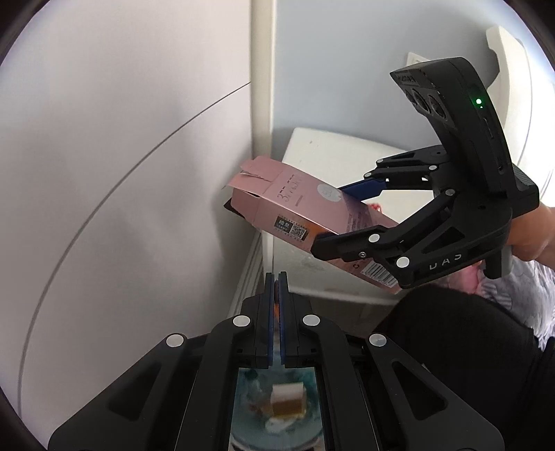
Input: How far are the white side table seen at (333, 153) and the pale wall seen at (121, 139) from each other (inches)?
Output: 16.6
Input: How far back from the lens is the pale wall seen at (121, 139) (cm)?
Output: 15.8
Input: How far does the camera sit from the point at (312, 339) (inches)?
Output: 2.8
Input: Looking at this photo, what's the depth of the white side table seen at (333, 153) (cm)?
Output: 46.0
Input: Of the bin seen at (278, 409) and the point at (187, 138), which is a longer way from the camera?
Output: bin seen at (278, 409)
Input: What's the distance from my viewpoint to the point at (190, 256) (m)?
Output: 0.356
